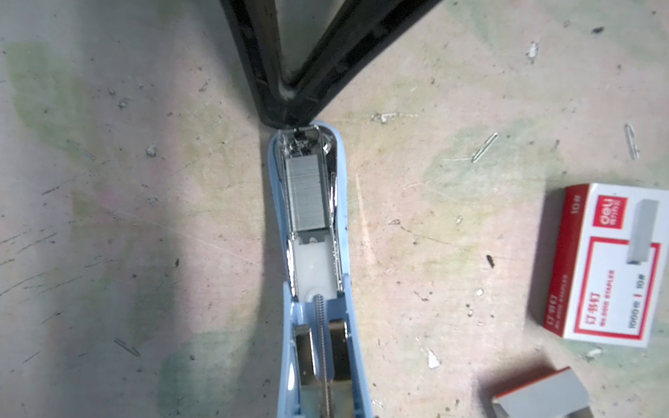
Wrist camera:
Q1. Work out how far point 629,97 is from the camera's viewpoint. [inches] Number only.
A1. 4.9

Q2. How far back from the lens is point 459,208? [inches] Number only.
A2. 4.8

Q3. please estimate depth for point 256,68
[inches] Number only.
A3. 3.8

Q4. Depth of point 65,45 from the viewer? [inches] Number only.
A4. 4.9

Q5. How far off is point 503,395 from whoever took this picture? [inches] Number only.
A5. 4.4

Q6. Given 8 in, is point 246,280 nearer the camera than that?
A6. Yes.

